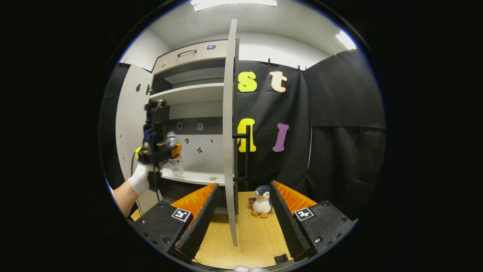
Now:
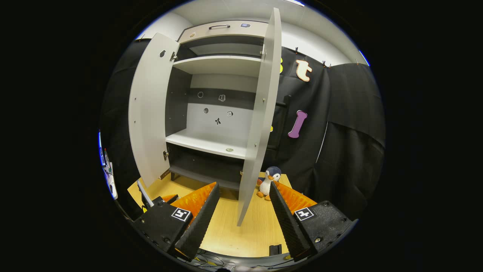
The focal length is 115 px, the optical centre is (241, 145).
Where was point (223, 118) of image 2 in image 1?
[204, 147]
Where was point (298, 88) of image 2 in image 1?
[275, 101]
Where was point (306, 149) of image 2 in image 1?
[295, 160]
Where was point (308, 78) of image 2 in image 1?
[284, 89]
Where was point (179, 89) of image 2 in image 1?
[159, 121]
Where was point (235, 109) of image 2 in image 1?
[214, 136]
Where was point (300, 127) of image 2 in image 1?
[284, 139]
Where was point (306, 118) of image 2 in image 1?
[288, 129]
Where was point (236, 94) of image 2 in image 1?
[213, 121]
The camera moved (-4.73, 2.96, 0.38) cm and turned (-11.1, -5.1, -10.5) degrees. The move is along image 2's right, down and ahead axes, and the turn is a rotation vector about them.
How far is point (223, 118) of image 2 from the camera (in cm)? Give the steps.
In image 1: (204, 147)
Lens distortion: small
Without the rotation = (204, 147) rotated by (11.1, 5.1, 10.5) degrees = (217, 119)
Shift in x = 217 - 223 = -6 px, too small to triangulate
Depth by eye ≈ 77.1 cm
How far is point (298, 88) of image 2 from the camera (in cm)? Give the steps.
In image 1: (275, 101)
Lens distortion: too large to triangulate
Depth by eye ≈ 78.9 cm
